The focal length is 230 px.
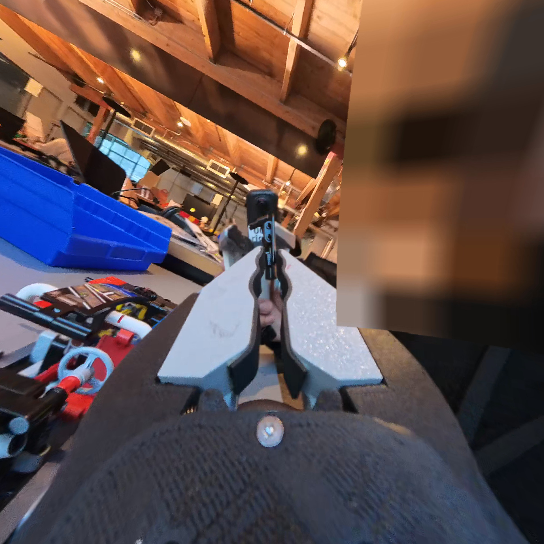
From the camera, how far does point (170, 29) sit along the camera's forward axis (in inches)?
138.29

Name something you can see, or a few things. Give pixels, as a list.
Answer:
- blue bin (73,220)

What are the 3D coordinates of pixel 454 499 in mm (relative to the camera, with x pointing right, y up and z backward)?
(33, -41, -41)

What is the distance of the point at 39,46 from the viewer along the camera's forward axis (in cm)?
480.4

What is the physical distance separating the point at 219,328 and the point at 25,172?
0.390 m

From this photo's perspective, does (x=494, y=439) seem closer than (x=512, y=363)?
Yes

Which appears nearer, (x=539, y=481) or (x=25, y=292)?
(x=25, y=292)

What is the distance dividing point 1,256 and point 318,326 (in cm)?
37.5

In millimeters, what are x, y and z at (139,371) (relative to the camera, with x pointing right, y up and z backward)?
(-38, -29, -66)

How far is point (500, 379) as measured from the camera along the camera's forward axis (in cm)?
20.4

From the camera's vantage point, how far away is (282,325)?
86 millimetres

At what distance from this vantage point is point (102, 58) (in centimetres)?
356.1

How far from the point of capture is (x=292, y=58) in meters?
2.821

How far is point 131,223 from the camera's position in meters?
0.492

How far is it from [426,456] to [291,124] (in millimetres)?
4535

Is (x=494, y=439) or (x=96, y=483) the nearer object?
(x=96, y=483)

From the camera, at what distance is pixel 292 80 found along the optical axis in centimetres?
335.7

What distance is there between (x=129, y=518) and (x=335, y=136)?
4.410 m
